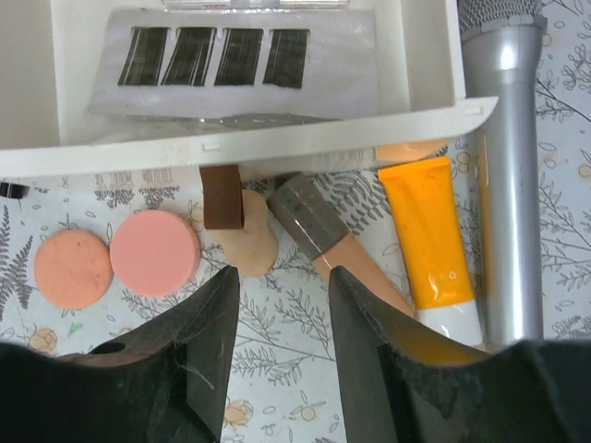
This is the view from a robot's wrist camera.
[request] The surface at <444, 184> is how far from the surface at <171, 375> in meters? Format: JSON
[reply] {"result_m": 0.223}
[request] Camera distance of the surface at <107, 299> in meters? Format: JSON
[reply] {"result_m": 0.263}
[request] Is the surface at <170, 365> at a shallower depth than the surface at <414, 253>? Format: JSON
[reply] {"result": true}
